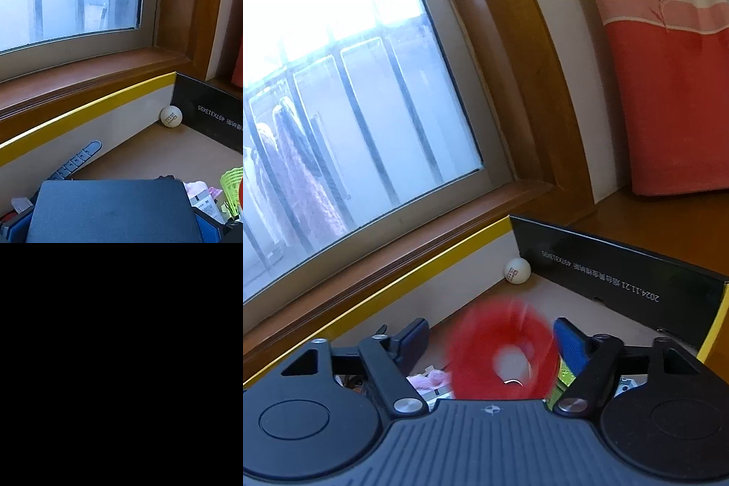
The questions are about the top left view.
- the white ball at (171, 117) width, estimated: 4.2cm.
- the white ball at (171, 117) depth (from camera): 43.5cm.
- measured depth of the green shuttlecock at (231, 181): 29.6cm.
